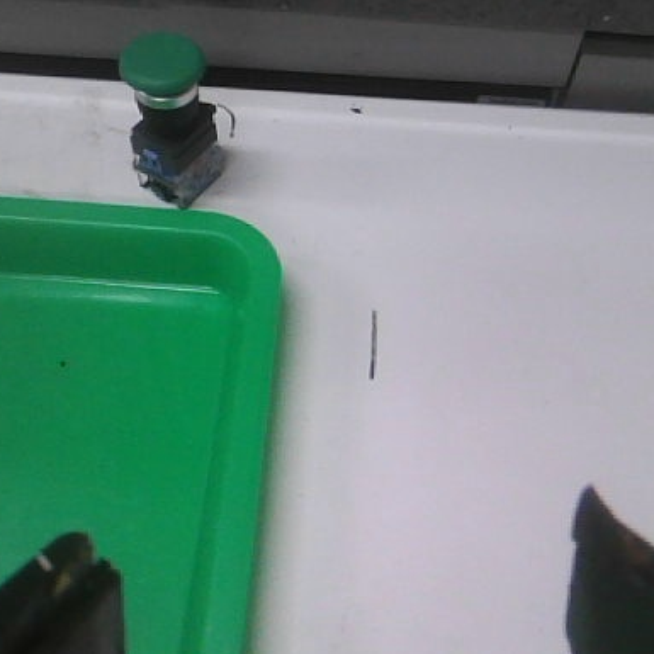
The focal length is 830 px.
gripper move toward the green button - 7 centimetres left; 6 centimetres up; 29 centimetres forward
